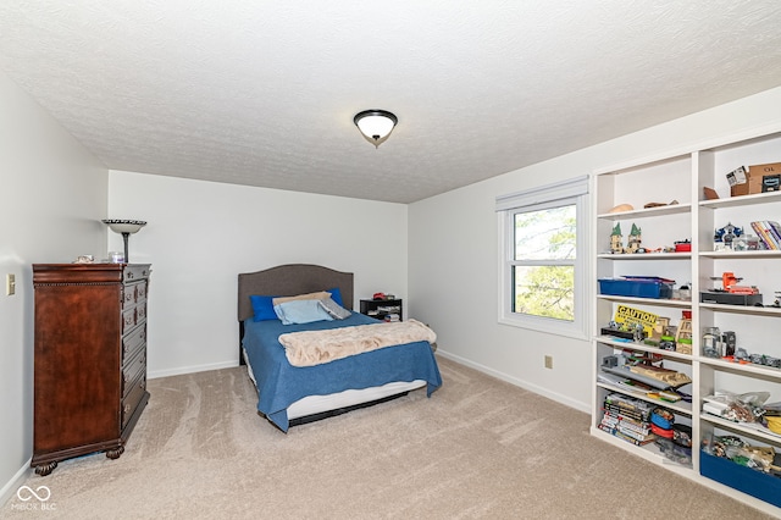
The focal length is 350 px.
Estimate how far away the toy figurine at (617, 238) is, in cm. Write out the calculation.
Opposite edges: (616, 222), (616, 253)
Actual span ≈ 24.8 cm
Span in pixels = 253 - 222 = 31 px
Distance from the camera = focal length × actual span / span in pixels = 350 × 24.8 / 31 = 280.0 cm
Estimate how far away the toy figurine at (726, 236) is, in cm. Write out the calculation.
Opposite edges: (714, 234), (743, 234)
Actual span ≈ 18.8 cm
Span in pixels = 743 - 714 = 29 px
Distance from the camera = focal length × actual span / span in pixels = 350 × 18.8 / 29 = 226.9 cm
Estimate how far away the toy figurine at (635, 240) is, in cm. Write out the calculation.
Opposite edges: (636, 224), (632, 253)
Actual span ≈ 22.8 cm
Span in pixels = √((636 - 632)² + (253 - 224)²) = 29 px
Distance from the camera = focal length × actual span / span in pixels = 350 × 22.8 / 29 = 275.2 cm
